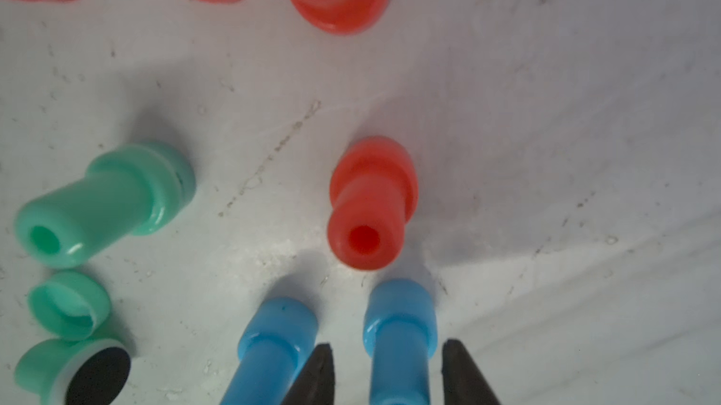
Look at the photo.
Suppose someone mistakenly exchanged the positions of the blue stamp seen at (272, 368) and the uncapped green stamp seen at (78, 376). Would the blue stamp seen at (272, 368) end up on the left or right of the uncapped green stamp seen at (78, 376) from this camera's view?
left
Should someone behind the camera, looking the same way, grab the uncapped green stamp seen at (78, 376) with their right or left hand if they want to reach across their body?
right
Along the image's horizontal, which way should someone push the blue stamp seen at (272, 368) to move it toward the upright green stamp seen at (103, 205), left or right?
left
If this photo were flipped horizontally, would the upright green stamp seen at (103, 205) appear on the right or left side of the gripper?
right
